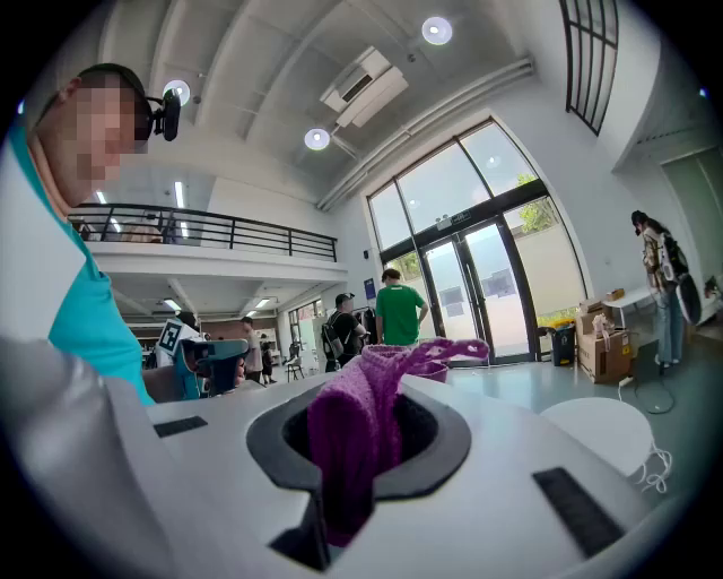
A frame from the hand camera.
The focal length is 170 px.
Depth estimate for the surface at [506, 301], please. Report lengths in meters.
2.32 m
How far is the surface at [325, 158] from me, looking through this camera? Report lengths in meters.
4.20 m
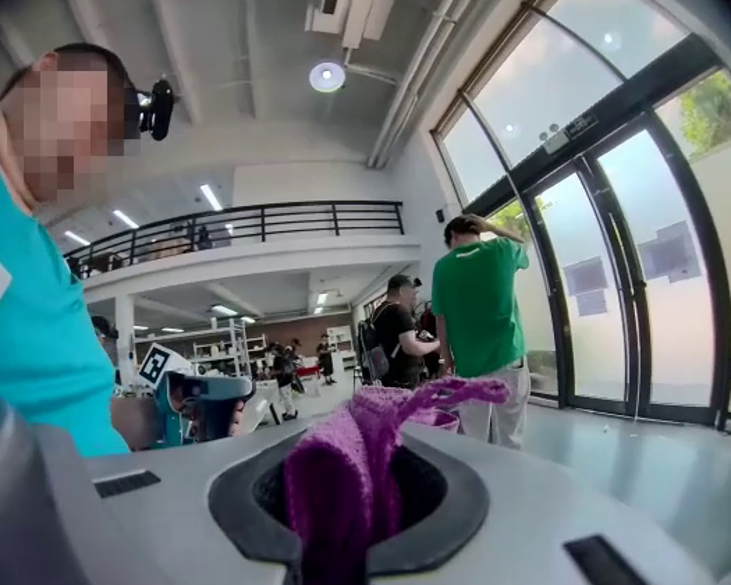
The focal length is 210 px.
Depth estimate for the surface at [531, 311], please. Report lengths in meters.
2.18 m
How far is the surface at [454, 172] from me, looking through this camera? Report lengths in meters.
3.17 m
